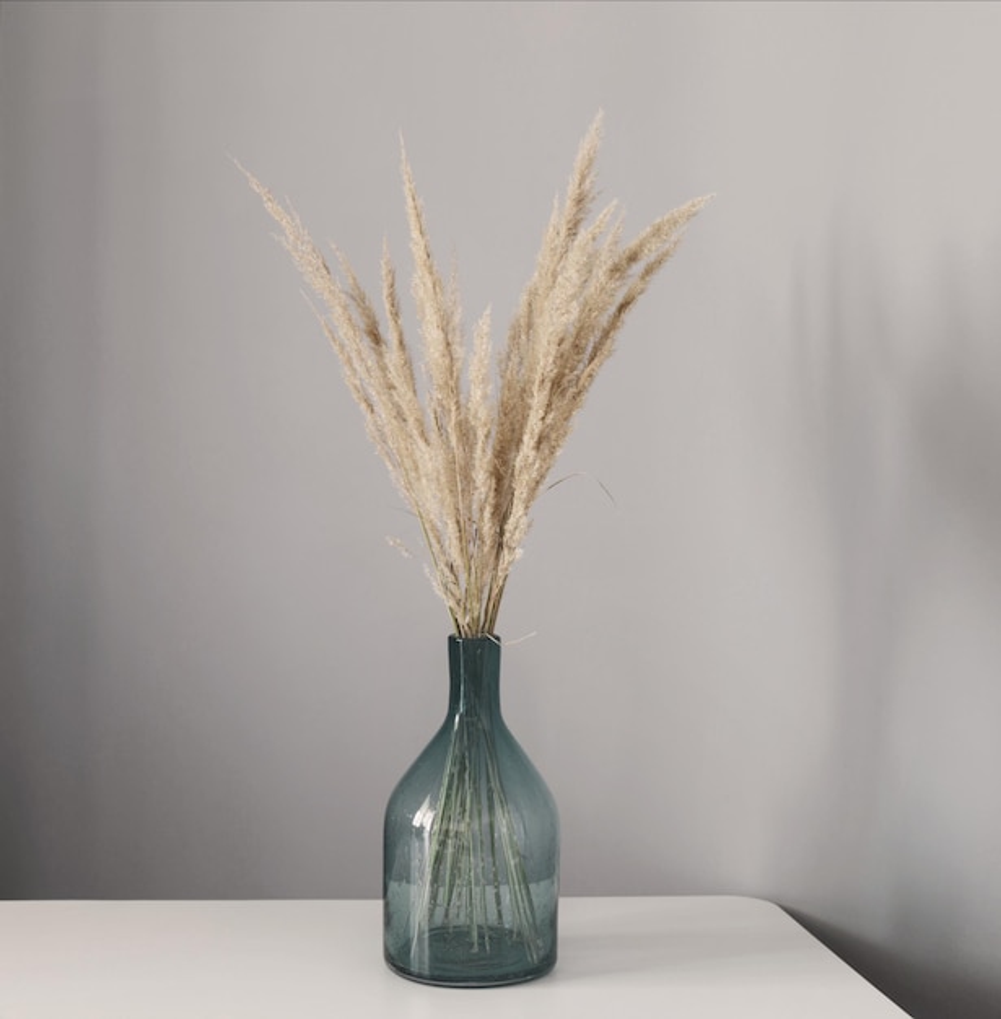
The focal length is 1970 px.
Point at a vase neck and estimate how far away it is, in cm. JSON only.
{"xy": [474, 676], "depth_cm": 159.3}
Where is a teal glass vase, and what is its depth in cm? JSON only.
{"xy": [471, 845], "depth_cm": 156.5}
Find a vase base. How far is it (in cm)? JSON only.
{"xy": [474, 966], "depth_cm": 156.9}
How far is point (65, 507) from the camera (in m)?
1.896
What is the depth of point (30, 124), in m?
1.888
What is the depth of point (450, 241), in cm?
187.8
